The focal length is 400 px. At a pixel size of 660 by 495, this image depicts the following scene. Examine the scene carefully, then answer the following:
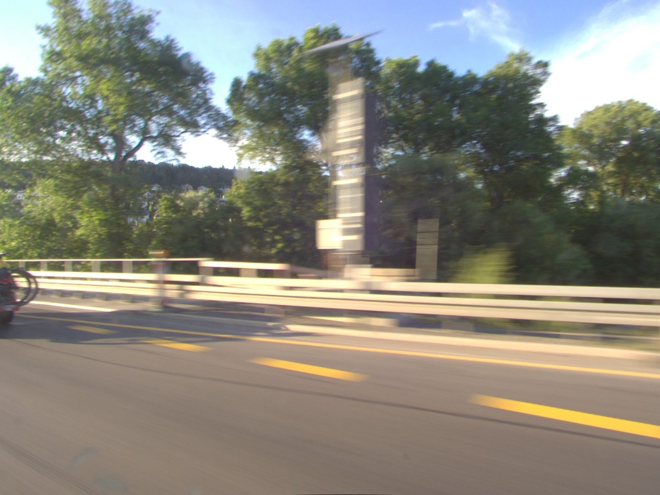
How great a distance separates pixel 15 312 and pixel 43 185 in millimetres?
36931

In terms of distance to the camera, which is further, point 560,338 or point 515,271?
point 515,271

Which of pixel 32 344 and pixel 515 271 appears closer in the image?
pixel 32 344

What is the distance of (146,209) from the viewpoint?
39605 millimetres

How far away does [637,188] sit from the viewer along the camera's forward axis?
236 ft

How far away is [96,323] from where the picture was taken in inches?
355

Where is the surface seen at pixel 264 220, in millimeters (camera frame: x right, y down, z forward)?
(-6838, -2708, 42406)

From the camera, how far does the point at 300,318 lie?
29.3 feet

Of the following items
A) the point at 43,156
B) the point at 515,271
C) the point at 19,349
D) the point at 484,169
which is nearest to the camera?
the point at 19,349

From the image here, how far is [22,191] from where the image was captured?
1484 inches

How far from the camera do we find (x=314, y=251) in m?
41.1

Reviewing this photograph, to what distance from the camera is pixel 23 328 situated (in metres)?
8.47

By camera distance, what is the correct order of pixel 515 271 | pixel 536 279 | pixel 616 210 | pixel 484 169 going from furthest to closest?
pixel 616 210 > pixel 484 169 > pixel 515 271 > pixel 536 279

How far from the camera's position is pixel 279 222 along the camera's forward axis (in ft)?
131

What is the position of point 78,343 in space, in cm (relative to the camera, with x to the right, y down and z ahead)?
(-429, 159, 704)

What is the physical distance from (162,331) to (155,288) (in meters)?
2.69

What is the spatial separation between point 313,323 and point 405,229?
27765 millimetres

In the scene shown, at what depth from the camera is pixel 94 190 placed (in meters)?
39.0

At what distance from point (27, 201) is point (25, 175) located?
88.7 inches

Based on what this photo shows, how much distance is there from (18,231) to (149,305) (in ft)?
121

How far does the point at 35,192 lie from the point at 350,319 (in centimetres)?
3916

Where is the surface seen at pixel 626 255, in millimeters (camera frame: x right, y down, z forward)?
(36402, 988, 48628)

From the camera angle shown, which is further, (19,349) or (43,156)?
(43,156)
